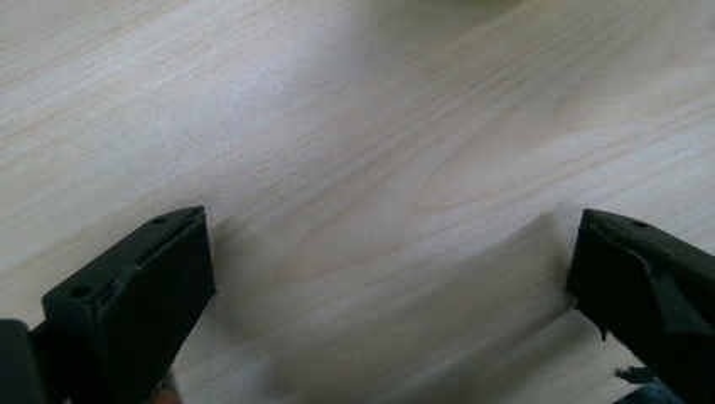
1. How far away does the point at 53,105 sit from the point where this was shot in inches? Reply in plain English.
Estimated at 4 inches.
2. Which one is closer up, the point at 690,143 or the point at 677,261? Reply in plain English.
That's the point at 677,261.
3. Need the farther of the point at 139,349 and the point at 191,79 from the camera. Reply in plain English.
The point at 191,79, I'd say.
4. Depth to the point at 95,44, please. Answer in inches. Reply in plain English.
4 inches, roughly.
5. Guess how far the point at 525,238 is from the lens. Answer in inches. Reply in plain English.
Around 4 inches.
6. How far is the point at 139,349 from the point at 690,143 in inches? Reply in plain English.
Somewhere around 6 inches.
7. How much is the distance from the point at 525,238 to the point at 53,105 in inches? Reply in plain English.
Roughly 5 inches in a straight line.
